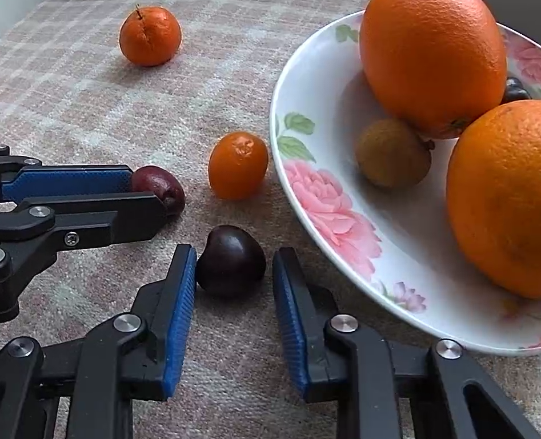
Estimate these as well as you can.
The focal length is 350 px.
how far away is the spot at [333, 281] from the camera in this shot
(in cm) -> around 12.7 cm
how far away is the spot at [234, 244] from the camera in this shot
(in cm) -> around 11.8 cm
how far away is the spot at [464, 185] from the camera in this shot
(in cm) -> around 9.5 cm
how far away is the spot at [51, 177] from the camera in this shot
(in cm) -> around 11.9 cm
